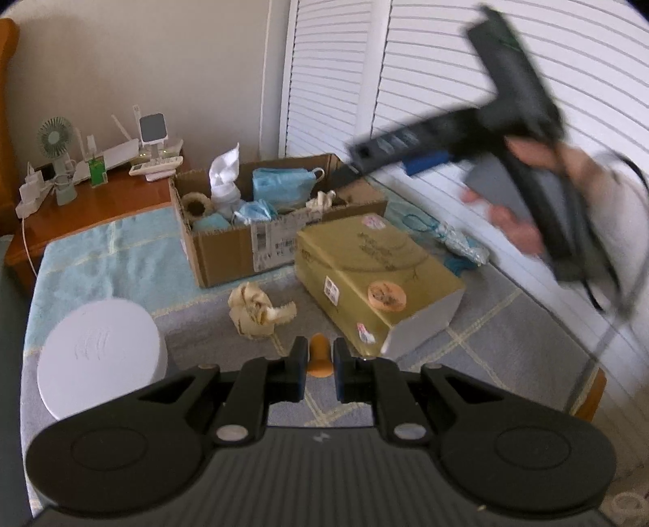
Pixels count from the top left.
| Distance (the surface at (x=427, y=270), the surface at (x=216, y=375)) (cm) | 20.6 |
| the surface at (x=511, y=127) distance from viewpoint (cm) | 13.1 |
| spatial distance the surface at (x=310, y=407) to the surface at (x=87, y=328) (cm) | 17.1 |
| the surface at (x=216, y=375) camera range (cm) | 8.5 |
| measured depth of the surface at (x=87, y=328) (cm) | 15.4 |
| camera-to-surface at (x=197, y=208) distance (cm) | 34.7 |
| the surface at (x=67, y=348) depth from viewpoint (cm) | 13.9 |
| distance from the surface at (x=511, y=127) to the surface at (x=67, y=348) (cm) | 30.1 |
